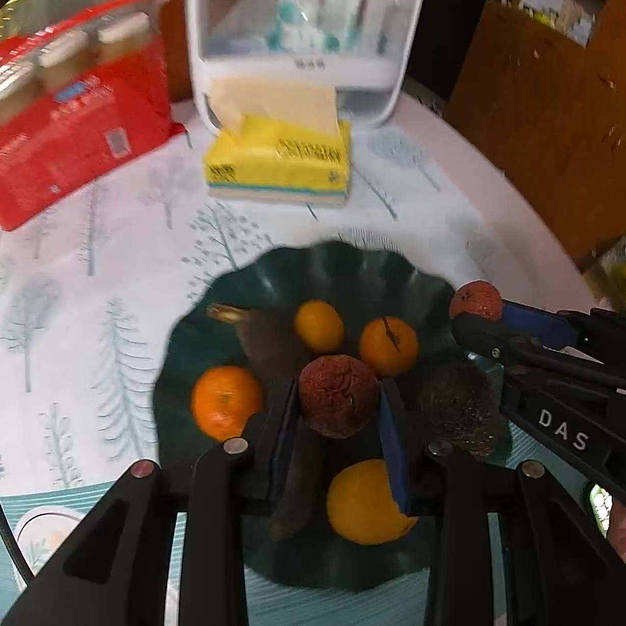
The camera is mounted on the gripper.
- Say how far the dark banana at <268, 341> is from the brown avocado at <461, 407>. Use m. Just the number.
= 0.117
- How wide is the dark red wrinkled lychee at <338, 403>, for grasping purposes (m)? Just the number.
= 0.028
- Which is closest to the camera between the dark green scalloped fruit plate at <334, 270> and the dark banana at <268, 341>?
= dark banana
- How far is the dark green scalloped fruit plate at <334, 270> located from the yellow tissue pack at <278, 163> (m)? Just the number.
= 0.107
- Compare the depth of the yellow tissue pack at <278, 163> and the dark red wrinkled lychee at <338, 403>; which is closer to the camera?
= dark red wrinkled lychee
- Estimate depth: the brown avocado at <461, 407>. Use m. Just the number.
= 0.154
